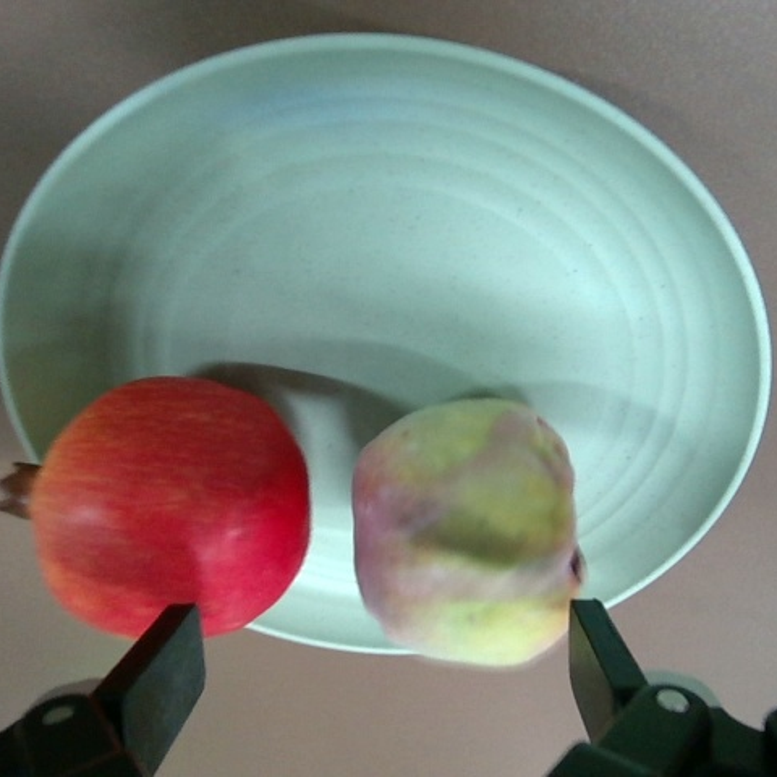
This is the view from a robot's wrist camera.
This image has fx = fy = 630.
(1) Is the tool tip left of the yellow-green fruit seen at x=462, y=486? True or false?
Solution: True.
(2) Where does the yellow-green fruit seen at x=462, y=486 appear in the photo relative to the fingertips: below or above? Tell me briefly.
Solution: In the photo, the yellow-green fruit seen at x=462, y=486 is above the fingertips.
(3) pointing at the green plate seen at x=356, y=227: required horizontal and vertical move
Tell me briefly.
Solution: Roughly 8 mm to the left and 103 mm up.
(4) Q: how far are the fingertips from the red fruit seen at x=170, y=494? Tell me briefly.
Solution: Estimated at 64 mm.
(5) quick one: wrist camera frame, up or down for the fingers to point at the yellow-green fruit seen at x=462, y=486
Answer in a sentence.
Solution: Nudge it up.
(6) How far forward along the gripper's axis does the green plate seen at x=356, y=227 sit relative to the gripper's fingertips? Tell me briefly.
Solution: About 18 mm along the axis.
